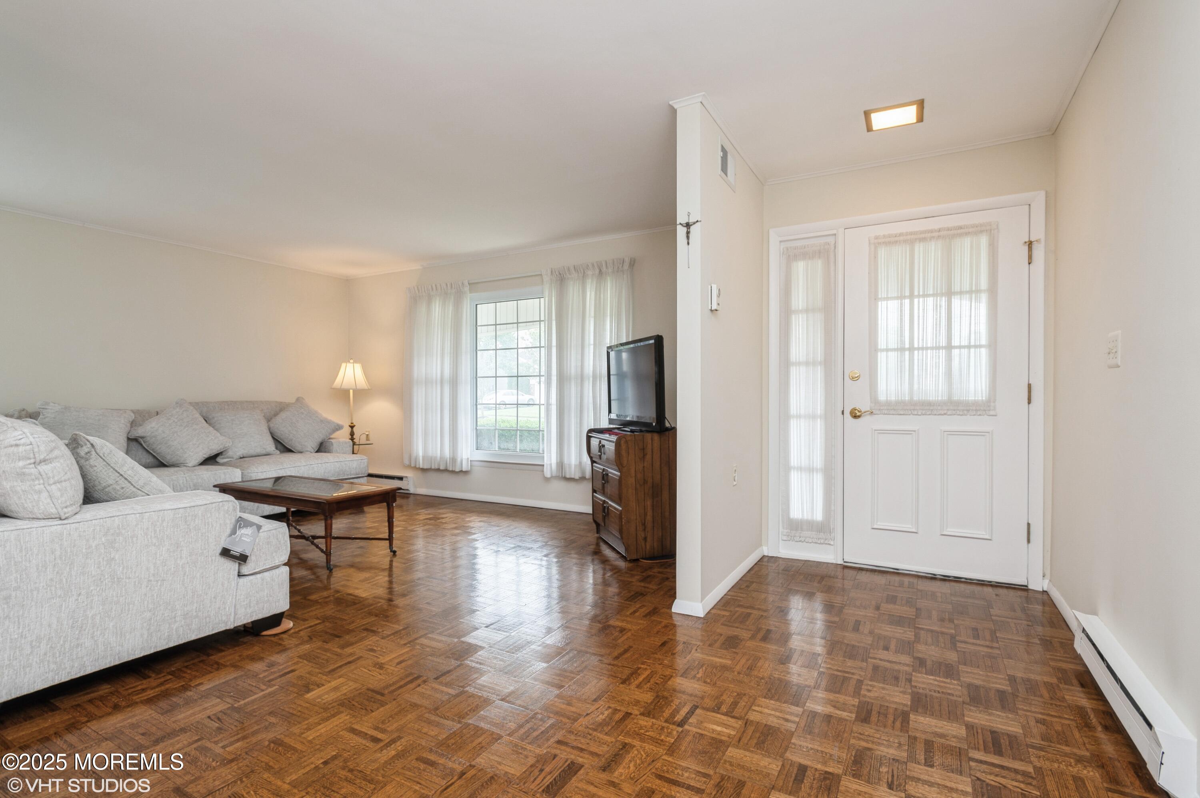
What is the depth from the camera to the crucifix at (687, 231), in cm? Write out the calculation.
Edge pixels: (698, 219), (686, 267)
Actual span parallel to the image plane ≈ 23.2 cm
Span in pixels = √((698 − 686)² + (267 − 219)²) = 49 px
Focal length ≈ 570 px
Distance = focal length × actual span / span in pixels = 570 × 23.2 / 49 = 269.9 cm
